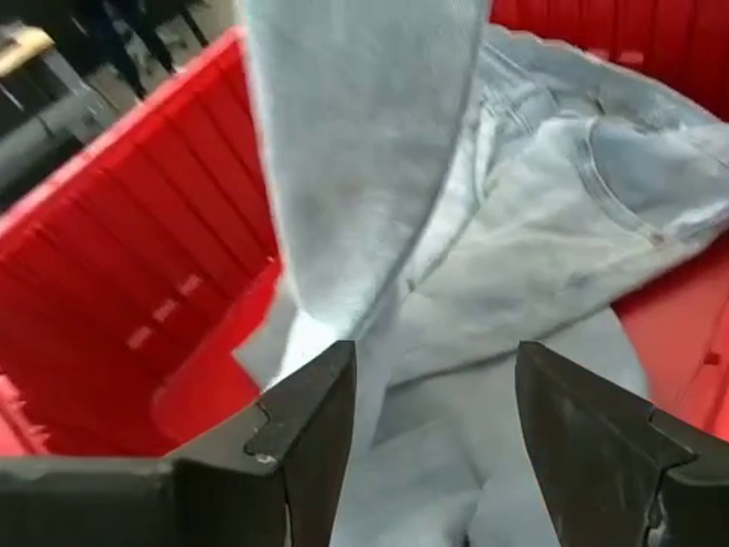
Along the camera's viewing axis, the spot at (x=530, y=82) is 0.513 m out.
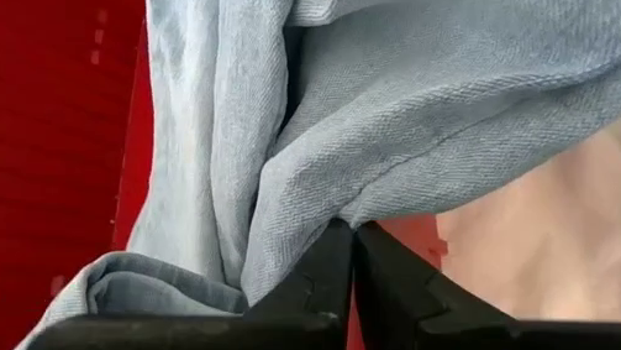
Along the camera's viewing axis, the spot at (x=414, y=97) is 0.096 m out.
